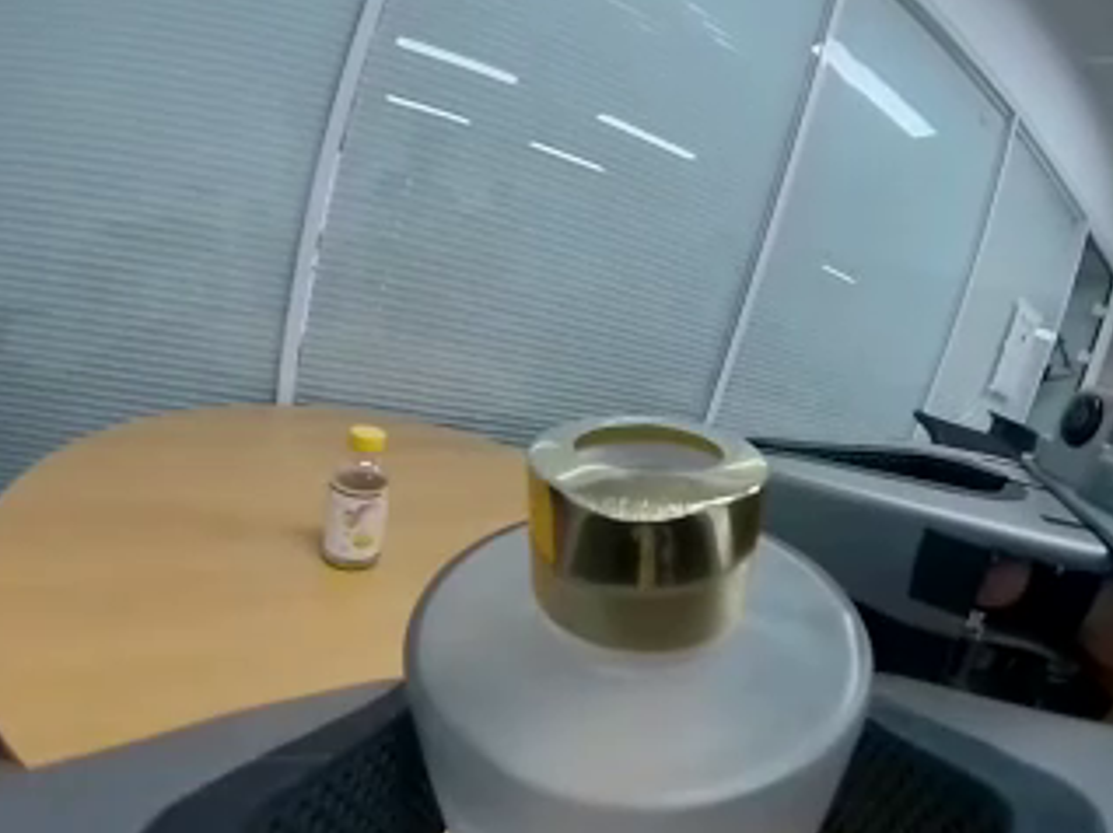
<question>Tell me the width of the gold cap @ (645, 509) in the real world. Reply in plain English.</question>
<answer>A gripper closing on the gold cap @ (645, 509) needs an opening of about 2.4 centimeters.</answer>
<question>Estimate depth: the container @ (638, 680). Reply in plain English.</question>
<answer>The container @ (638, 680) lies at roughly 5.8 centimeters from the camera.</answer>
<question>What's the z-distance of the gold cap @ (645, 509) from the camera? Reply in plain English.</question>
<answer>The distance between the lens and the gold cap @ (645, 509) is 5.0 centimeters.</answer>
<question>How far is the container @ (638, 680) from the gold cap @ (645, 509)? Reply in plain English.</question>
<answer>The straight-line distance between the container @ (638, 680) and the gold cap @ (645, 509) is 2.3 centimeters.</answer>
